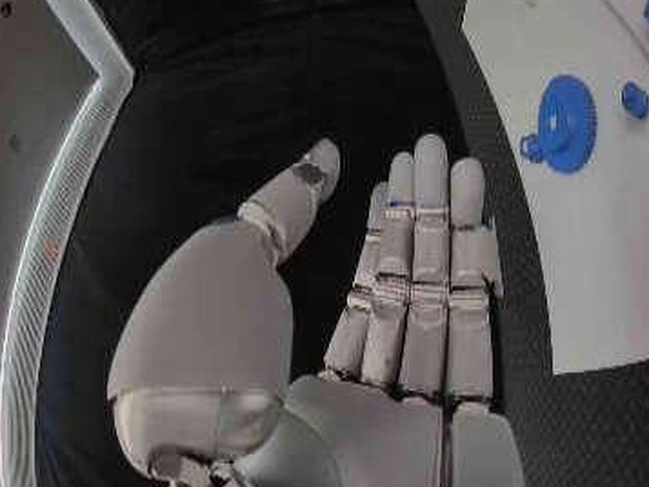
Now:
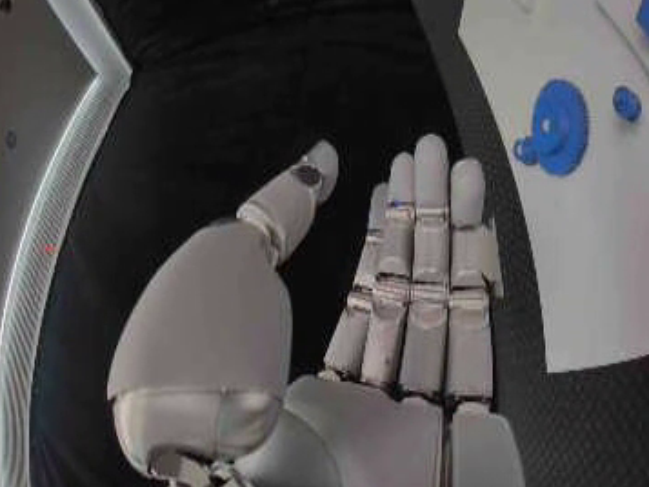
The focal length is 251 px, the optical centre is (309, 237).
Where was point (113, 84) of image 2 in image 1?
[115, 85]
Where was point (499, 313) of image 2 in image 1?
[502, 313]
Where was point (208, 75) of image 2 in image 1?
[209, 74]
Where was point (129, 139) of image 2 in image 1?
[132, 139]
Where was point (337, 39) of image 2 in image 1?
[338, 36]
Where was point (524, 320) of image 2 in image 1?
[530, 321]
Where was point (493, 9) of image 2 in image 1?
[496, 4]
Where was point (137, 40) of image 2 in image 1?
[138, 41]
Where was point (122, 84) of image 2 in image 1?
[124, 85]
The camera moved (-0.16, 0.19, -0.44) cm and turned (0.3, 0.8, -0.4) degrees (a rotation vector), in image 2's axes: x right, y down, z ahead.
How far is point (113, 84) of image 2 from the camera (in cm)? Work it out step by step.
In image 1: (115, 85)
Lens distortion: too large to triangulate
Depth ≈ 118.6 cm
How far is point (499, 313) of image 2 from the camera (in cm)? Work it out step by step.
In image 1: (502, 313)
Lens distortion: too large to triangulate
Depth ≈ 24.2 cm
